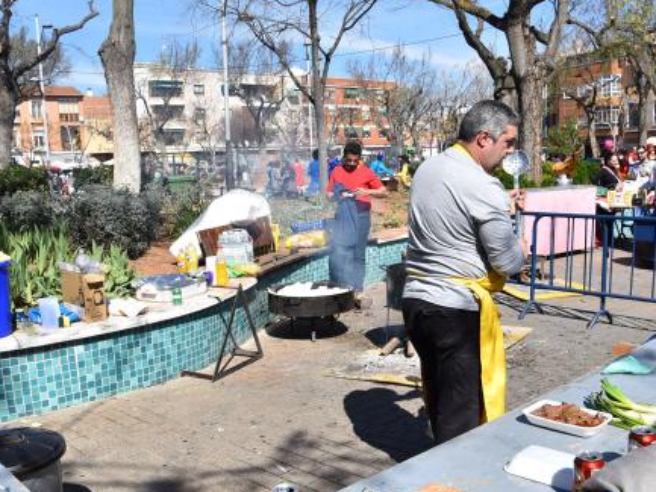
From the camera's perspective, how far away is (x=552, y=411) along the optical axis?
2.99 m

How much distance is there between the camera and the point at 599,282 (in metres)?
10.9

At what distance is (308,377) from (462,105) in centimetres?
5640

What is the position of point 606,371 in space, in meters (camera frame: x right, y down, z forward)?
(1.36, 0.61, 3.59)

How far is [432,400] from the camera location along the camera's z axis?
373 cm

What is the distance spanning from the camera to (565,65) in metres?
37.6

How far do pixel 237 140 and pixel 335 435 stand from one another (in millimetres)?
72235

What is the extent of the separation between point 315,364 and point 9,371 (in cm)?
278

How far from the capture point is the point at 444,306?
352 centimetres

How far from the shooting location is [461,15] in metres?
15.5

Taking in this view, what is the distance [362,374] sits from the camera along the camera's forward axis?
671cm

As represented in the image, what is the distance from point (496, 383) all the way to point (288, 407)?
2.71 m

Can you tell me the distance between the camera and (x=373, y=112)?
66215 millimetres

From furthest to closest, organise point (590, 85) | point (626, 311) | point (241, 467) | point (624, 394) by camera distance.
point (590, 85), point (626, 311), point (241, 467), point (624, 394)

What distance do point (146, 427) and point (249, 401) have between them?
91cm

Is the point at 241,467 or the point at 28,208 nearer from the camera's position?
the point at 241,467

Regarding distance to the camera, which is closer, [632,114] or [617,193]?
[617,193]

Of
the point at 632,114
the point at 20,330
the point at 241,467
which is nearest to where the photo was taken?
the point at 241,467

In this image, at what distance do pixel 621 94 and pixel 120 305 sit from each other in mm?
68470

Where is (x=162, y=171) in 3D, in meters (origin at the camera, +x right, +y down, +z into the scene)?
(-6.88, -3.08, 31.14)

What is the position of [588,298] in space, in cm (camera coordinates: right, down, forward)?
(348, 71, 984)

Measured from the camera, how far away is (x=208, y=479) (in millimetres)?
4684

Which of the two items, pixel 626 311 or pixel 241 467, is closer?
pixel 241 467
